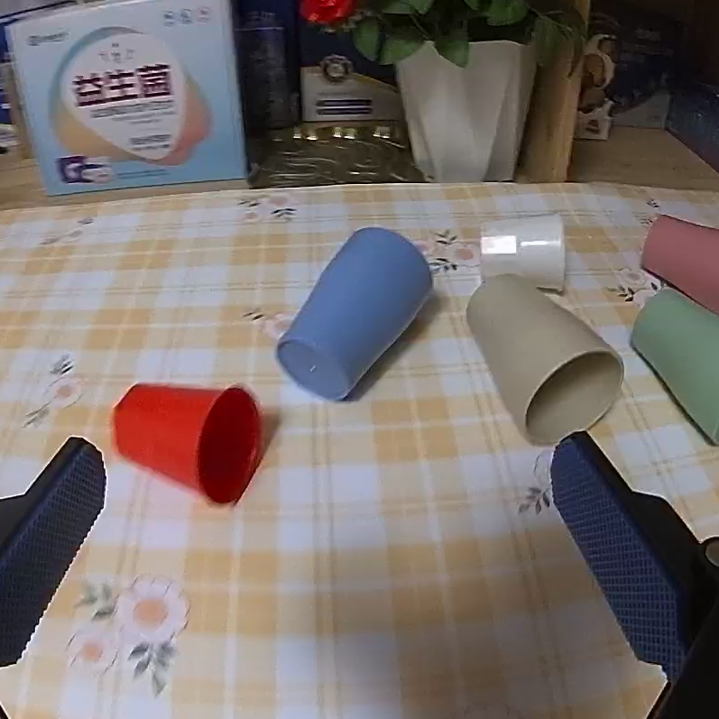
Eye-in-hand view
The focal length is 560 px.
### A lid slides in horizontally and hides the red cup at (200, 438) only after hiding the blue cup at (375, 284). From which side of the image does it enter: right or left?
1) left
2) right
2) right

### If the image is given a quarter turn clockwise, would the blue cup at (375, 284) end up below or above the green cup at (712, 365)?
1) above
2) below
1) above

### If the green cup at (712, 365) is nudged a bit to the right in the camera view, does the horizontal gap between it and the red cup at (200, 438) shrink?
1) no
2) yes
1) no

